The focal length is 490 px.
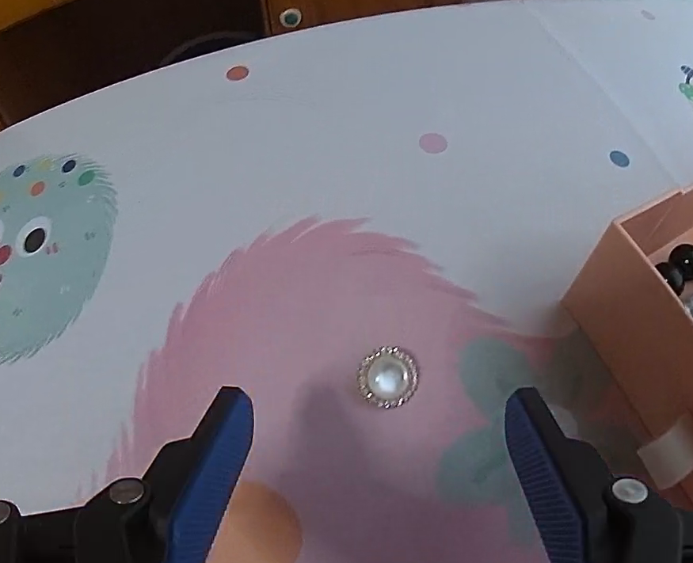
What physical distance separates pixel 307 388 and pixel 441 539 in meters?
0.065

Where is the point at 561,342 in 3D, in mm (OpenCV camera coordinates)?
(75, 22, 158)

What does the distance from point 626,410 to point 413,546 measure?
0.085m

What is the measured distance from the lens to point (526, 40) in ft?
0.809

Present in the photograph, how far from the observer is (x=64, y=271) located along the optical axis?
0.184 m

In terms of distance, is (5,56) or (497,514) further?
(5,56)

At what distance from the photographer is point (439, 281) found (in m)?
0.173

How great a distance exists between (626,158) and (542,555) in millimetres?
178

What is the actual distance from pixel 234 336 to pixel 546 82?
0.199 meters

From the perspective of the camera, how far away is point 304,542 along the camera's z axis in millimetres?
132

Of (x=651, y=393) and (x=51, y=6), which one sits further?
(x=51, y=6)

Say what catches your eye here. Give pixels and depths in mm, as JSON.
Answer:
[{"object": "round pearl brooch", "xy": [387, 379], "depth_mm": 156}]

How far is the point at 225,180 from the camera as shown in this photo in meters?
0.202

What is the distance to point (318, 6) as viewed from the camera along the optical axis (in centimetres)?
68.4

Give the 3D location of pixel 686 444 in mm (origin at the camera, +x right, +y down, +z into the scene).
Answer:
(94, 48, 107)

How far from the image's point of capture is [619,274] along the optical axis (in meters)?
0.129

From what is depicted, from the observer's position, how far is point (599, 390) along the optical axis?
0.486ft

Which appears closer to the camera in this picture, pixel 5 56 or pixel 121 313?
pixel 121 313
